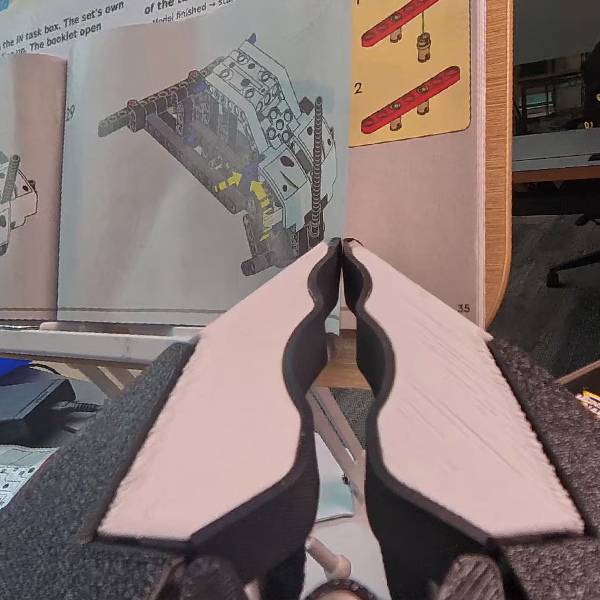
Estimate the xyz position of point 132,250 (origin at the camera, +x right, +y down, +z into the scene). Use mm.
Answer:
(-68, -21, 221)

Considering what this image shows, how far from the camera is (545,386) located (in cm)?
8.2

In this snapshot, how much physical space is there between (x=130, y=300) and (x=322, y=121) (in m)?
0.111

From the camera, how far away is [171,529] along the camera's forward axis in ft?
0.218

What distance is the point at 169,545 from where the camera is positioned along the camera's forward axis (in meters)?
0.065

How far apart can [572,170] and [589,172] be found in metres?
0.041

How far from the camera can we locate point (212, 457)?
75mm

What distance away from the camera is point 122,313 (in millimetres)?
222

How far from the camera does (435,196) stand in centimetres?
15.6

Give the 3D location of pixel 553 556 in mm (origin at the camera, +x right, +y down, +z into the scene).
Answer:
(31, 31, 59)

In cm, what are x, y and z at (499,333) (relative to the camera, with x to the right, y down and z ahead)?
(77.4, 12.9, 186.9)

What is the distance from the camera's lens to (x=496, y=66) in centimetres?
15.5

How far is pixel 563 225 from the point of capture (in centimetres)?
284.1

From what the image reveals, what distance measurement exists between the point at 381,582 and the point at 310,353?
21.4cm

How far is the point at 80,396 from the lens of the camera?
0.553 m
